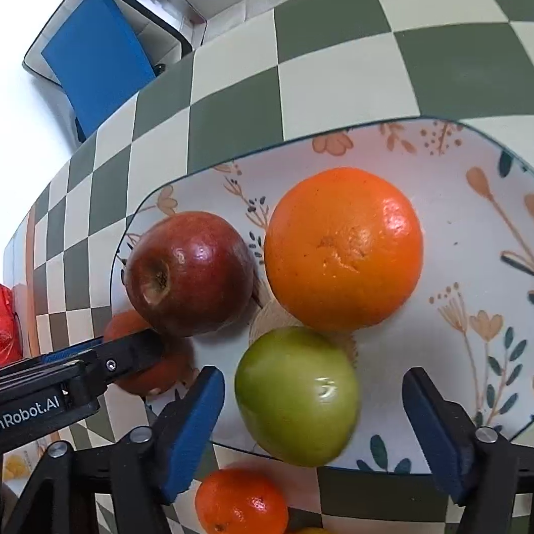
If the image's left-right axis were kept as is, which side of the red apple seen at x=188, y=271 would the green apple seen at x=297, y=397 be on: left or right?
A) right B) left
A
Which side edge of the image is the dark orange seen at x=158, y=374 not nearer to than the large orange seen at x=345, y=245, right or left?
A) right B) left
A
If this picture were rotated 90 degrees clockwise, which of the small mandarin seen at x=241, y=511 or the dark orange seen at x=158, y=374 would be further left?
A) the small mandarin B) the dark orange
A
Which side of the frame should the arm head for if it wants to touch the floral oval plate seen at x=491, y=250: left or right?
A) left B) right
B
